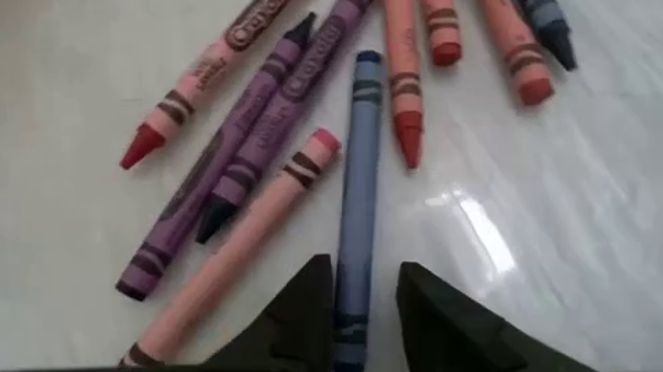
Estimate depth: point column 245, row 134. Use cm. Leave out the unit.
11.9

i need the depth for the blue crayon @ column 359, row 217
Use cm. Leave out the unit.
11.0

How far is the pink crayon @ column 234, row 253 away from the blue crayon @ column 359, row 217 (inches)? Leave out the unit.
1.3

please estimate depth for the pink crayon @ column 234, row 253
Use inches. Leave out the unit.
4.3

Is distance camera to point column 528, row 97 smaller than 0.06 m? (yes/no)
no

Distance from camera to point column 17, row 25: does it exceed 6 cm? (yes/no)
yes

